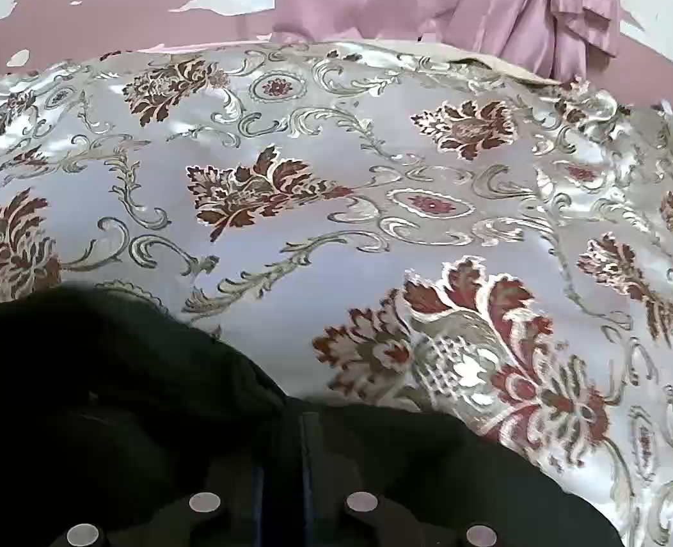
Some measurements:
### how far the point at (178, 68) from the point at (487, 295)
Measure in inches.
23.1 inches

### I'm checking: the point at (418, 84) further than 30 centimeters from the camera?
yes

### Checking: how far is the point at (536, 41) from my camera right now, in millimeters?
597 millimeters

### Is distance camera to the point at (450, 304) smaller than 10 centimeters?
no

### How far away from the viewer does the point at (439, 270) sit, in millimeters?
250 millimeters

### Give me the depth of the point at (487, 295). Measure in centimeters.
23.3 centimeters

